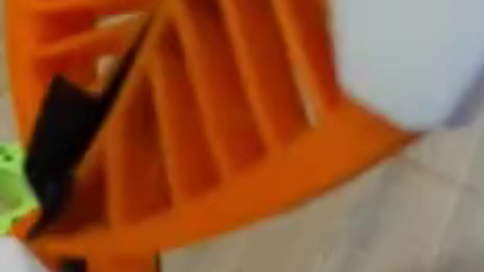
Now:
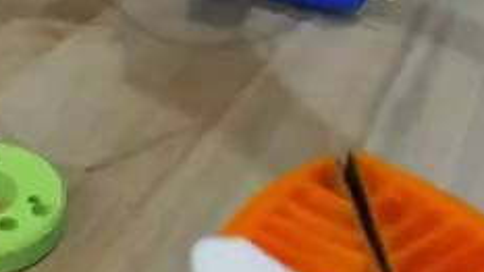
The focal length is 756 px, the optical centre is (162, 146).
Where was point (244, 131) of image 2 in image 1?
hidden
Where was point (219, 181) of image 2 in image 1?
hidden
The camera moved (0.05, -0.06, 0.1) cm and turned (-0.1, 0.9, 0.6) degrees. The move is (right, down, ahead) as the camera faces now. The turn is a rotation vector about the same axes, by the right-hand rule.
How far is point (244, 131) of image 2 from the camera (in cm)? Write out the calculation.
Match in image 1: hidden, so can't triangulate
Depth by eye ≈ 48.4 cm
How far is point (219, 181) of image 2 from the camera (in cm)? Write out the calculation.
Match in image 1: hidden, so can't triangulate
Depth by eye ≈ 44.2 cm
